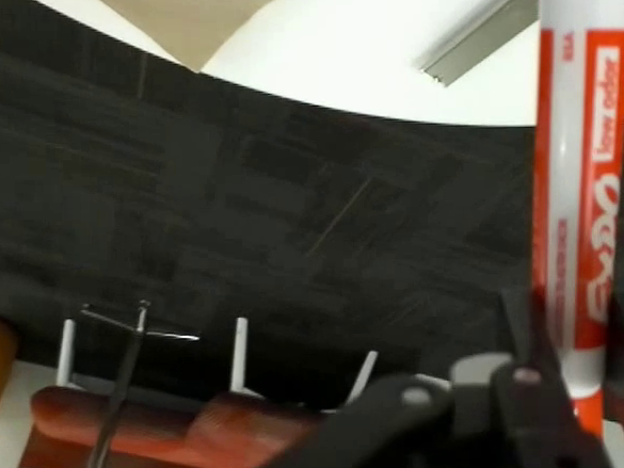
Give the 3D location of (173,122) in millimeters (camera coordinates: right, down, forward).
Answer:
(-340, -281, 2051)

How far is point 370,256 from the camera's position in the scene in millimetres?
2662

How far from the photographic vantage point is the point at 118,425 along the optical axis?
447.0cm

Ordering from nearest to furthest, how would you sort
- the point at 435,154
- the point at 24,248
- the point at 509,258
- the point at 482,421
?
the point at 482,421 → the point at 435,154 → the point at 509,258 → the point at 24,248

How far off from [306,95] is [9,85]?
1766mm

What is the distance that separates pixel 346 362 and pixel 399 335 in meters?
0.60

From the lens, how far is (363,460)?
10.4cm

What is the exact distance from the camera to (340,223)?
7.988 feet

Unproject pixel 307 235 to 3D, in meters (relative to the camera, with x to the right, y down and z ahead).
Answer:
(-0.008, 0.004, 2.581)

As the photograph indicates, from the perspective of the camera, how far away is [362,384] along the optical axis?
13.584 feet

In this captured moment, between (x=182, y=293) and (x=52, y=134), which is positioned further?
(x=182, y=293)

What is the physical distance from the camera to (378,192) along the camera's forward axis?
219.0cm

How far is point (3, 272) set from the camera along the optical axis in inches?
141.90

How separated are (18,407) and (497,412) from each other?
5134mm

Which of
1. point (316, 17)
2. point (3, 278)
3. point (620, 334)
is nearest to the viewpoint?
point (620, 334)

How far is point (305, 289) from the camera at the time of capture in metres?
3.11

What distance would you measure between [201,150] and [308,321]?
4.887ft

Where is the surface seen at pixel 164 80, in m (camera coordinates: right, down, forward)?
(-0.329, -0.351, 1.873)

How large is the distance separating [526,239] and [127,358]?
260.2 cm

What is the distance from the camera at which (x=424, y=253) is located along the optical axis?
8.306ft

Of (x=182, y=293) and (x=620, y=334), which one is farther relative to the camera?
(x=182, y=293)

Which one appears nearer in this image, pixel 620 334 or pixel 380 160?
pixel 620 334

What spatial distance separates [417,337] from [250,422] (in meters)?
1.21
